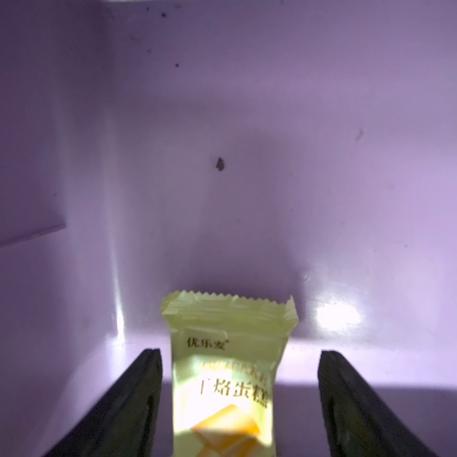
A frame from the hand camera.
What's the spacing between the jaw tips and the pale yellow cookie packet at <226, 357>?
Something like 8 millimeters.
